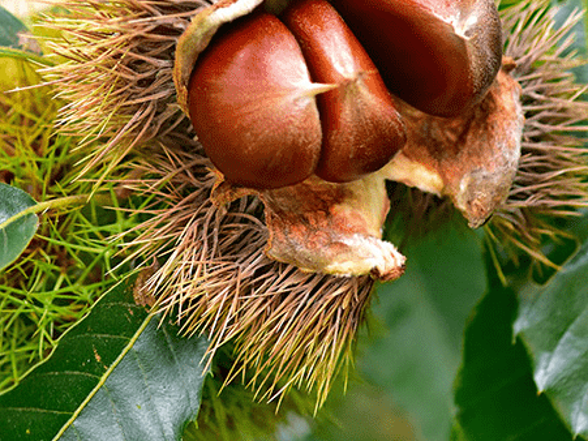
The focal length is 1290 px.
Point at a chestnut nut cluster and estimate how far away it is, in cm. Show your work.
Position in the image: (344, 71)
Endpoints: (201, 141), (490, 0)
Size in pixels = √((490 − 201)² + (141 − 0)²) = 322 px
Physical size ≈ 5.1 cm
Distance from the camera = focal length × physical size / size in pixels = 1290 × 5.1 / 322 = 20.4 cm
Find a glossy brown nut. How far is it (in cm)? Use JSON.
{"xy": [352, 98], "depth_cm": 20.0}
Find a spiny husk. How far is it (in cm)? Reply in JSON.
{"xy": [157, 133], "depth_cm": 21.3}
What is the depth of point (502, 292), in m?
0.257
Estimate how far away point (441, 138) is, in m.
0.221
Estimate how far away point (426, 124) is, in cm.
22.2
